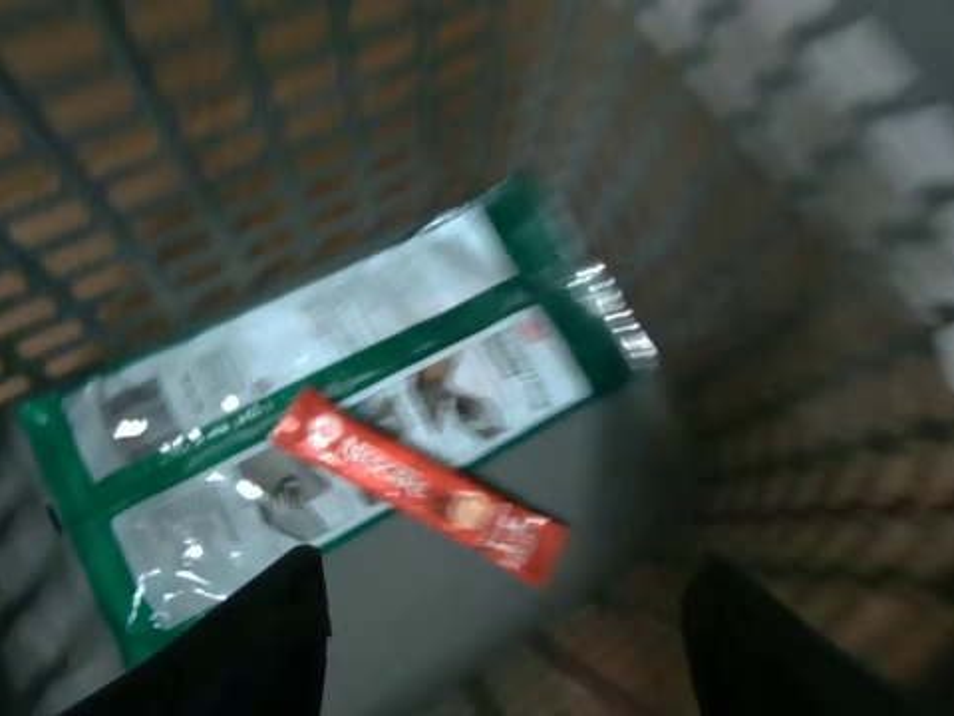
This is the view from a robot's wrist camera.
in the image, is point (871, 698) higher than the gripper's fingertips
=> No.
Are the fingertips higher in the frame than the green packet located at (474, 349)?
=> No.
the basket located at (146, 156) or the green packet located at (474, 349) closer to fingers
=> The basket.
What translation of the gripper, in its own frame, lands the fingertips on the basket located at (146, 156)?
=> 5.6 inches to the left, then 1.3 inches up, then 7.4 inches forward.
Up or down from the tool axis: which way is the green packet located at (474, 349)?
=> Down.
